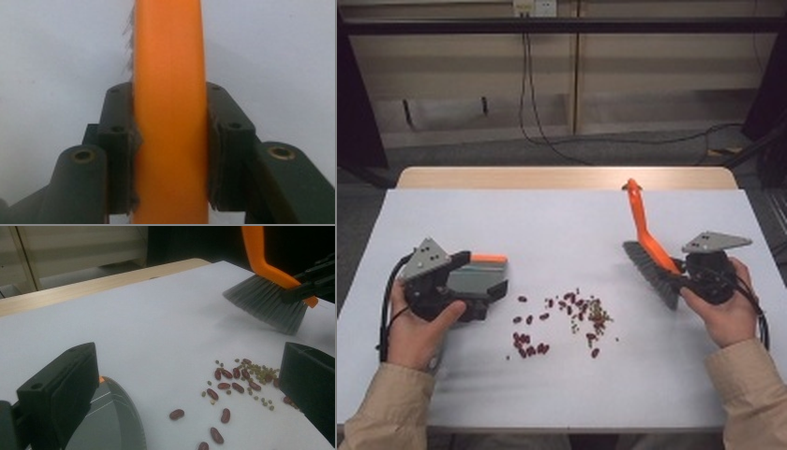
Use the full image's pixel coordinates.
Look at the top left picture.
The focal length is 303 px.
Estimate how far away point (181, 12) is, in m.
0.093
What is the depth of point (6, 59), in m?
0.205
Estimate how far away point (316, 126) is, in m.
0.185
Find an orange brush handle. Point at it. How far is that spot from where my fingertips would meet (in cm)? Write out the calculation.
Where the fingertips would meet: pixel (159, 106), depth ~ 11.2 cm
Orange brush handle: pixel (168, 48), depth ~ 8.9 cm
Ahead = object depth - fingertip depth = 8.9 - 11.2 = -2.3 cm
Right of the fingertips ~ 0.1 cm
Down from the fingertips ~ -1.8 cm
Distance = sqrt(ahead**2 + right**2 + down**2) = sqrt((-2.3)**2 + 0.1**2 + (-1.8)**2) = 2.9 cm
